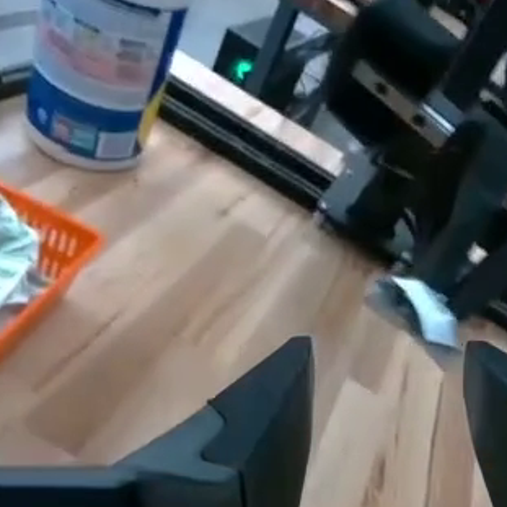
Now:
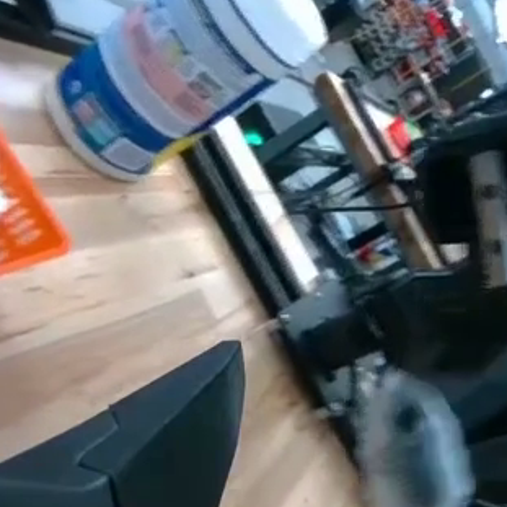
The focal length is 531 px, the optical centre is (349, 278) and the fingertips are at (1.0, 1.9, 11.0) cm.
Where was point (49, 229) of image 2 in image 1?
[83, 234]
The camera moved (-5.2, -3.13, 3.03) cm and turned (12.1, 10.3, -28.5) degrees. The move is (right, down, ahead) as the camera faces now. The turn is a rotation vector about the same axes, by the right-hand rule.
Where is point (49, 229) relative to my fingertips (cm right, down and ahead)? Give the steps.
In image 1: (83, 234)
Lens distortion: small
Corrected for the turn = (83, 234) rotated by (-12.1, -10.3, 28.5) degrees = (-6, 186)
Shift in x = -6 − 49 = -55 px
Pixels from centre = -6 − 349 = -355 px
Depth = (focal length × move right − pixels from centre × move ahead) ÷ shift = (531 × (-5.2) − (-355) × 3.03) ÷ (-55) = (-2761.2 − (-1075.65)) ÷ (-55) = -1685.55 ÷ (-55) = 30.6 cm
Right of the camera ≈ -17.5 cm
Down from the camera ≈ -2.9 cm
Offset = (right, down, depth) − fingertips = (-17.5, -2.9, 30.6) − (1.0, 1.9, 11.0) = (-18.5, -4.8, 19.6) cm
Would closing now pinch that exact spot? no
